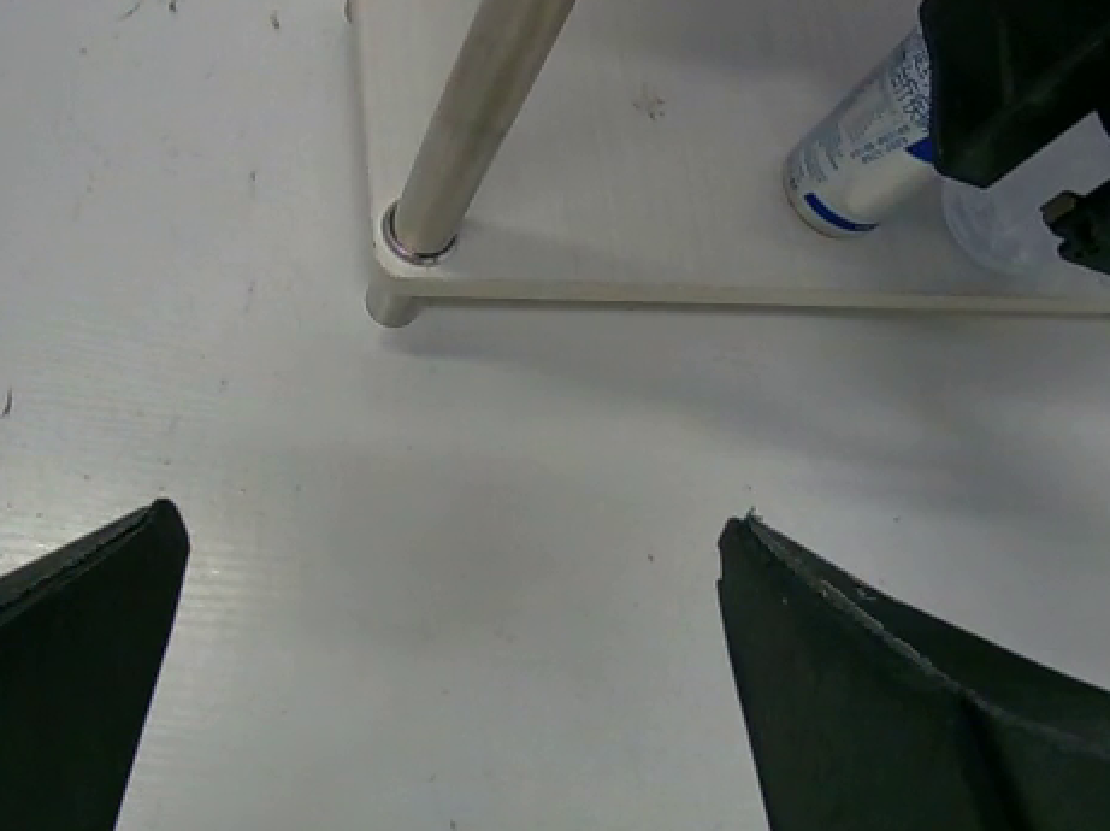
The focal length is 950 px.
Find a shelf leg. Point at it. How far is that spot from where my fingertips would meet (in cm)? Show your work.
Where the fingertips would meet: at (447, 535), depth ≈ 14.9 cm
Shelf leg: at (489, 56), depth ≈ 26.2 cm
Ahead = object depth - fingertip depth = 26.2 - 14.9 = 11.3 cm
Right of the fingertips ≈ 0.7 cm
Down from the fingertips ≈ -12.0 cm
Straight-line distance = sqrt(ahead^2 + right^2 + down^2) = sqrt(11.3^2 + 0.7^2 + (-12.0)^2) = 16.5 cm
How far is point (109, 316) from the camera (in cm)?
39.0
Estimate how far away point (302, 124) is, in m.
0.441
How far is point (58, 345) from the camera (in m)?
0.381
